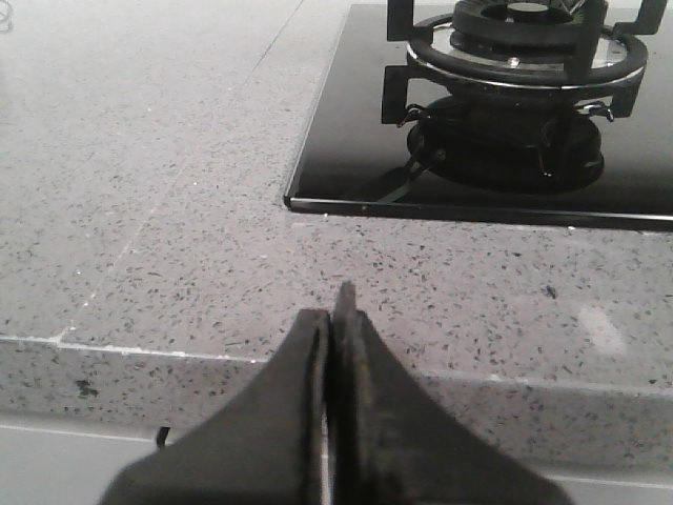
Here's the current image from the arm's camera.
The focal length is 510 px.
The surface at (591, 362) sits 16.1 centimetres from the camera.
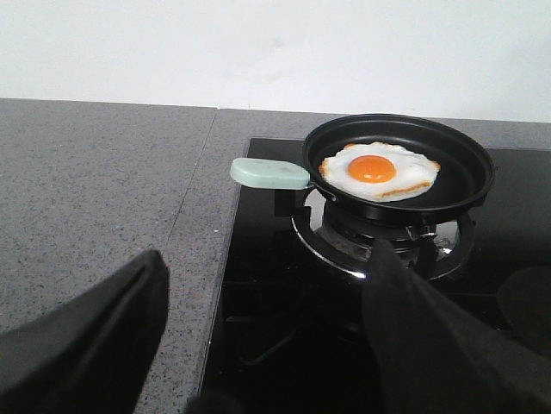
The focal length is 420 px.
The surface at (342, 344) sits 31.5 centimetres from the camera.
